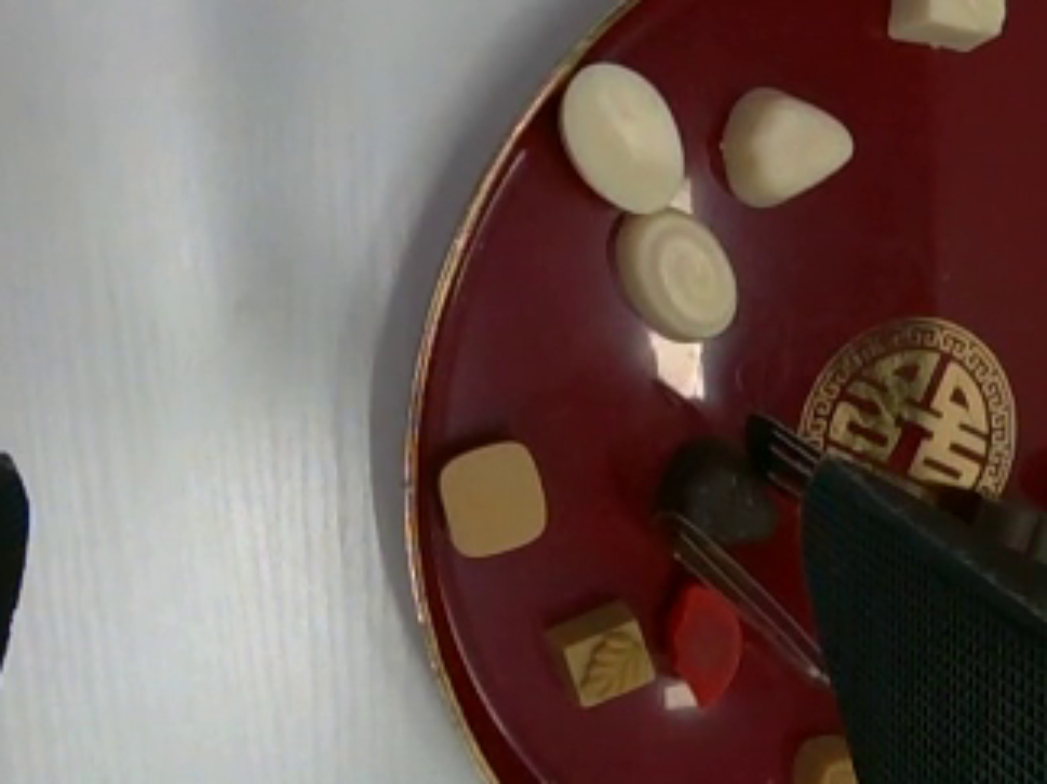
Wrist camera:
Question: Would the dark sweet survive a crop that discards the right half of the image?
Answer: no

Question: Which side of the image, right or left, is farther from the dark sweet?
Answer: left

